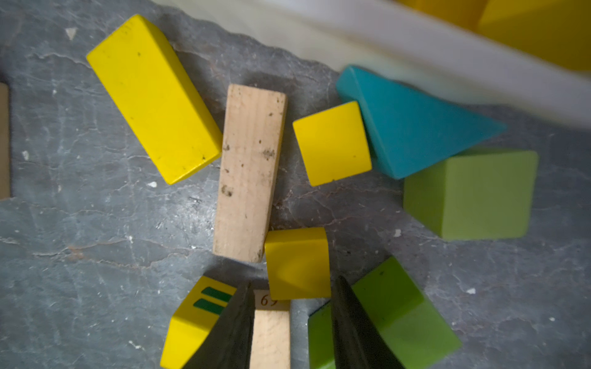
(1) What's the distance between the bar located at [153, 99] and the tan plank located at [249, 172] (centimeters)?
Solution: Estimated: 5 cm.
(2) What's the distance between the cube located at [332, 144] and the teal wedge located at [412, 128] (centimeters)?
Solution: Estimated: 3 cm.
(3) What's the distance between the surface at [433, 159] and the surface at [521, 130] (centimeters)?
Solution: Estimated: 7 cm.
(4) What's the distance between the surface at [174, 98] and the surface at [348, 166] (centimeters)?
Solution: Estimated: 8 cm.
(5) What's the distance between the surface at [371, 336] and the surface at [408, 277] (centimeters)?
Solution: Estimated: 4 cm.
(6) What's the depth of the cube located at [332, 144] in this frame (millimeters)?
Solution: It's about 78 mm away.
